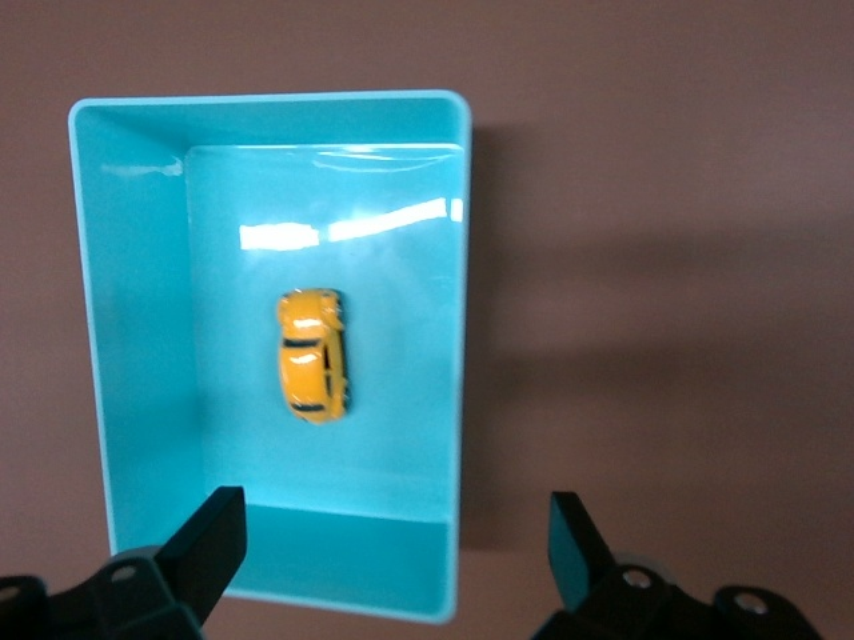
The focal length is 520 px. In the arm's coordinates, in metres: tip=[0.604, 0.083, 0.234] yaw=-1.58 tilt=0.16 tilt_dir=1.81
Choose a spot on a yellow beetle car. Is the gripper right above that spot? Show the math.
Yellow beetle car: at (310, 314)
Where the gripper would land: (465, 367)
Offset right in the image ≈ -0.110 m
Offset up in the image ≈ 0.045 m
Image right, in the arm's axes = (cos(yaw), sin(yaw)) = (cos(-1.58), sin(-1.58)) = (-0.009, -1.000)
Image up, in the arm's axes = (-sin(yaw), cos(yaw)) = (1.000, -0.009)
Move = offset right × image right + offset up × image up = -0.110 × (-0.009, -1.000) + 0.045 × (1.000, -0.009) = (0.046, 0.110) m
New position = tip + move = (0.604, 0.083) + (0.046, 0.110) = (0.650, 0.193) m
Distance to move = √(0.046² + 0.110²) = 0.119 m
Lined up (within 0.02 m)? 0.119 ≥ 0.02, so no
